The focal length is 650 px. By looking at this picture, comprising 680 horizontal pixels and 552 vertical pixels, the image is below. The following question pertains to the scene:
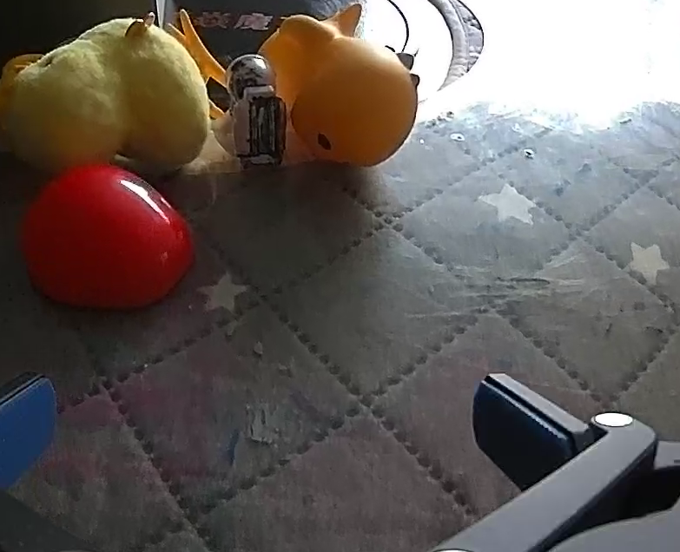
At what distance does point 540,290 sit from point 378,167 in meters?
0.086

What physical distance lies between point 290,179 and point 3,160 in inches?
5.04

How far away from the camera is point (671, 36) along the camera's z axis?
0.396 metres

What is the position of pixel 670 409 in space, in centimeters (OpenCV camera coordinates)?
(10.6, 4.4, 18.3)

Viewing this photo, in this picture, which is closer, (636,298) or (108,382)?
(108,382)

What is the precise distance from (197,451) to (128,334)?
0.048 m

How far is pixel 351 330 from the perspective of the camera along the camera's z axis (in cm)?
20.1

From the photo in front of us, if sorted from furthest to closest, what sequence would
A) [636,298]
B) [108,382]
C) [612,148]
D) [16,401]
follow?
1. [612,148]
2. [636,298]
3. [108,382]
4. [16,401]

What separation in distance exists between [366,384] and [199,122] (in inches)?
4.72

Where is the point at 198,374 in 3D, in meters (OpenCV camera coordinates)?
(-0.041, 0.029, 0.185)

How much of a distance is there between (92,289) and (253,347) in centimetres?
5.4

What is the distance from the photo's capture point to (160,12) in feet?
0.985

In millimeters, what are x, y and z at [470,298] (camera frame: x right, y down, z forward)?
(44, 8, 213)

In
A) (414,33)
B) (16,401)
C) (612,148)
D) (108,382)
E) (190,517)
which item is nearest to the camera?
(16,401)

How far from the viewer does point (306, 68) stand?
9.40 inches

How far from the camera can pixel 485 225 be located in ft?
0.787

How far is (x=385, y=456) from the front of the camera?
0.560ft

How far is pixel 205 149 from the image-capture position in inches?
10.30

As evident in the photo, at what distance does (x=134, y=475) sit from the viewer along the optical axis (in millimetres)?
160

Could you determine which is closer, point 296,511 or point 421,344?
point 296,511

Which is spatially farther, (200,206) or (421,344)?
(200,206)

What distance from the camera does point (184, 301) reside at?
20.5cm

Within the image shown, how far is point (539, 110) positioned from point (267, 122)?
145 mm
